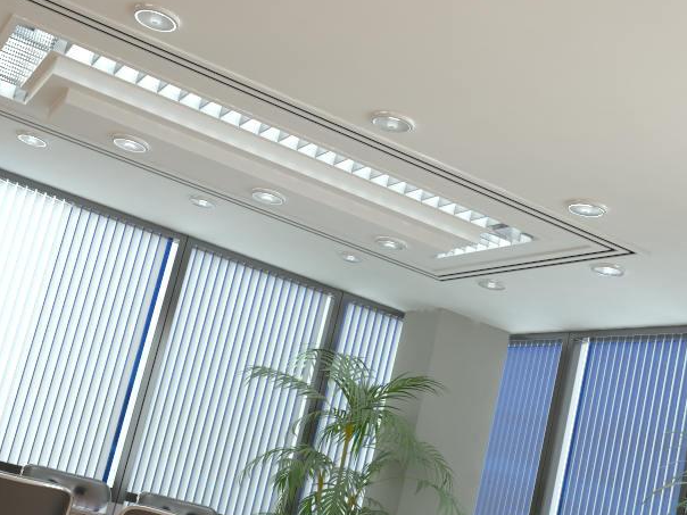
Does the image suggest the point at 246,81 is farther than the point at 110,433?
No

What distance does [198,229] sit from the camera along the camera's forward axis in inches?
331

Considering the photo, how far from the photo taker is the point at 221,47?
15.9 feet

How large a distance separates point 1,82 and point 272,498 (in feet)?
15.1

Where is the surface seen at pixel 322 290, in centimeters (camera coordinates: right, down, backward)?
(-20, 31, -934)

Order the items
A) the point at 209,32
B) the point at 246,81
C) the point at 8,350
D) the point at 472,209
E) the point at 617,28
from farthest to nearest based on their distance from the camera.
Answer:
the point at 8,350, the point at 472,209, the point at 246,81, the point at 209,32, the point at 617,28

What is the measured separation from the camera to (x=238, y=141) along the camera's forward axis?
232 inches

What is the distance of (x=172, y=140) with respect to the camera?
19.1ft

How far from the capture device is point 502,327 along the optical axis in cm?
942

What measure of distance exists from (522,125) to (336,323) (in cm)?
467

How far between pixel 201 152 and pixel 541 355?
4.63 m

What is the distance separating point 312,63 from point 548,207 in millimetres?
1912

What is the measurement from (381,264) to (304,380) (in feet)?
5.50

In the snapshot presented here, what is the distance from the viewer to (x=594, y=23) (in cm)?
393

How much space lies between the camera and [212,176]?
6262mm

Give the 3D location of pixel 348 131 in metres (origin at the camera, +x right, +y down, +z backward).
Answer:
(0.02, -0.68, -5.50)

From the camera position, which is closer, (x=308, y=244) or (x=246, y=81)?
(x=246, y=81)

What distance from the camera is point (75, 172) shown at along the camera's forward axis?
757cm

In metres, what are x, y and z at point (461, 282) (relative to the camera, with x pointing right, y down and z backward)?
(0.93, 0.20, -8.15)

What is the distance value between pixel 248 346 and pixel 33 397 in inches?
78.5

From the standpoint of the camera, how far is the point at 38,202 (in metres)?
8.20

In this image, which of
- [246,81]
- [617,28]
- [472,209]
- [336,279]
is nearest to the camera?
[617,28]

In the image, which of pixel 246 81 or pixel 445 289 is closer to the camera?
pixel 246 81
